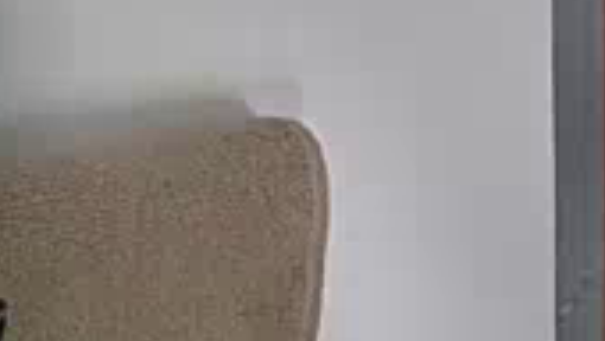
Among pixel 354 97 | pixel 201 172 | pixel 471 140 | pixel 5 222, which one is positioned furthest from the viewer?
pixel 471 140

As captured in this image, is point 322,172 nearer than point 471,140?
Yes

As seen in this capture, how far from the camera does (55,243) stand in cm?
26.0

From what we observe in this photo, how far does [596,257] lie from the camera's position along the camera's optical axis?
231.8 cm

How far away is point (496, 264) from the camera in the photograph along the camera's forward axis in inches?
18.28

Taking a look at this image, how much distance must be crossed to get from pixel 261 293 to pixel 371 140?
3.90 inches

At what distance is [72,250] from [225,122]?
3.31 inches

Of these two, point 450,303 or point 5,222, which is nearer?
point 5,222

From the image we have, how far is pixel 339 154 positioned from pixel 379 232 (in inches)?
2.06

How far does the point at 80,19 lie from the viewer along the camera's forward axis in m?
0.267

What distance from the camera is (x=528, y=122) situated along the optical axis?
17.92 inches

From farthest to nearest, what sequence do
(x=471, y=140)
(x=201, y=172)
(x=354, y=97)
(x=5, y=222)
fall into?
1. (x=471, y=140)
2. (x=354, y=97)
3. (x=201, y=172)
4. (x=5, y=222)

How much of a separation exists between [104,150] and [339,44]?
0.120 m

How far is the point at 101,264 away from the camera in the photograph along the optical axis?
0.894ft

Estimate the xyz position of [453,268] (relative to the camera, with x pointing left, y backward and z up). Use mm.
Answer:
(-85, -438, -54)

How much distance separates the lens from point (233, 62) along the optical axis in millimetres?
313

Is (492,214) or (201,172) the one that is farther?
(492,214)

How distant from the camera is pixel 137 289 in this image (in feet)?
0.930

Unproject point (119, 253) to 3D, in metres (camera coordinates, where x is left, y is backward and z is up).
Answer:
(0.064, -0.276, -0.029)

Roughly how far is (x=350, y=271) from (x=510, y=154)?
0.133m

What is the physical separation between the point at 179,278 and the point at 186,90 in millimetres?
72

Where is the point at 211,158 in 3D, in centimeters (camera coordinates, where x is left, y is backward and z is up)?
(3.4, -29.0, 0.5)

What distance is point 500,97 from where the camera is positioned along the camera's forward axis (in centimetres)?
43.4
